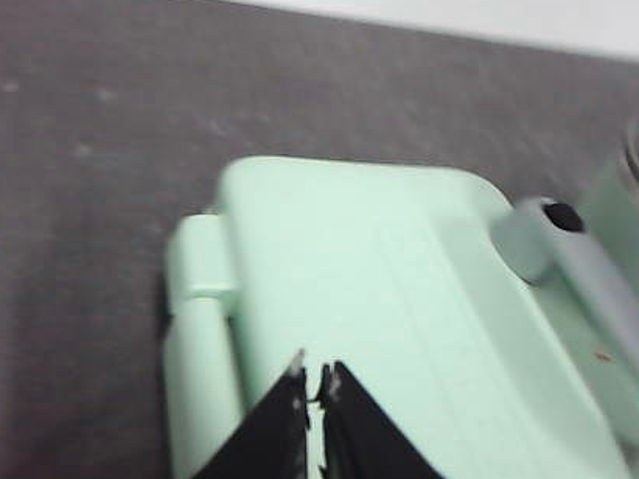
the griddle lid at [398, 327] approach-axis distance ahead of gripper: 15.6 centimetres
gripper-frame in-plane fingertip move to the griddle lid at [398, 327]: right 3.4 centimetres, down 7.6 centimetres
